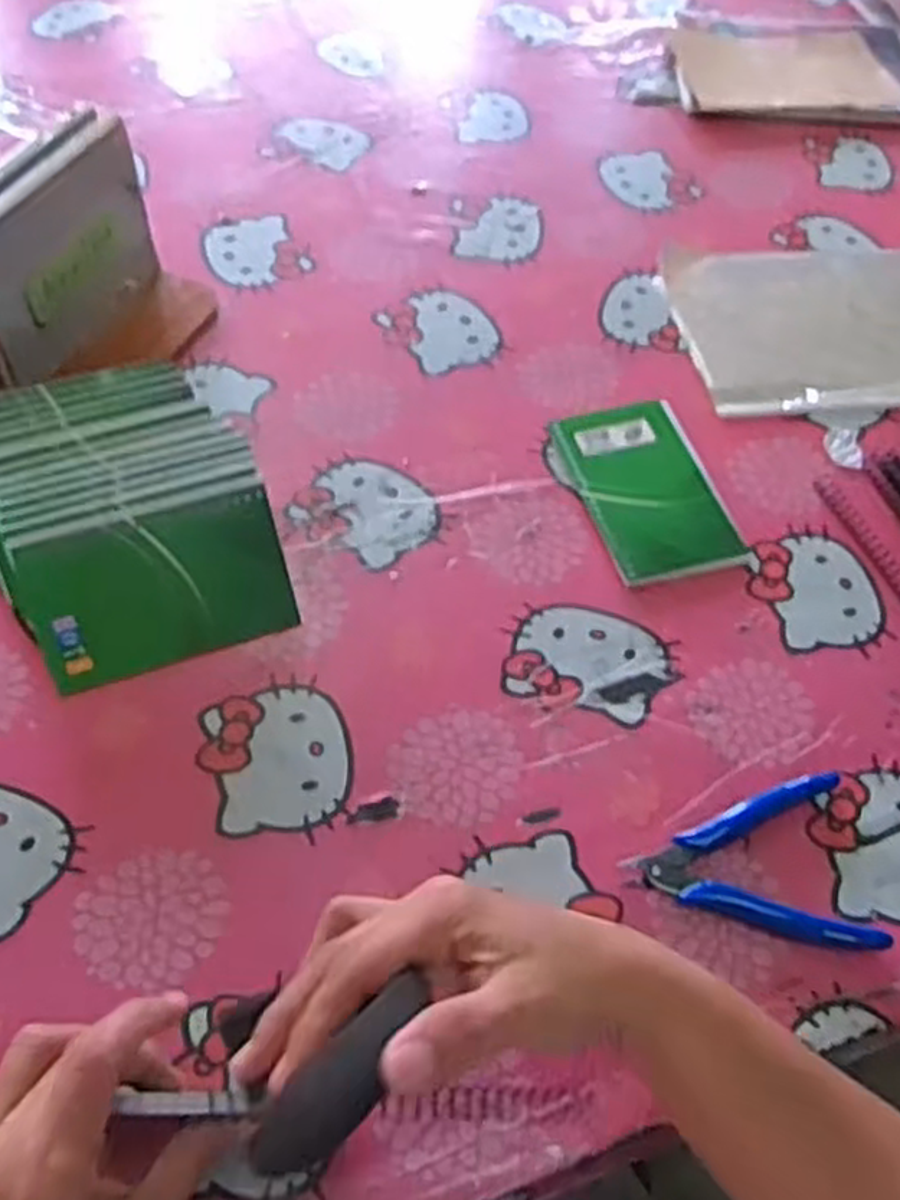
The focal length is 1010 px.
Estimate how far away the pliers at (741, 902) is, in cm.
48.4
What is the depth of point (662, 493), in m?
0.619
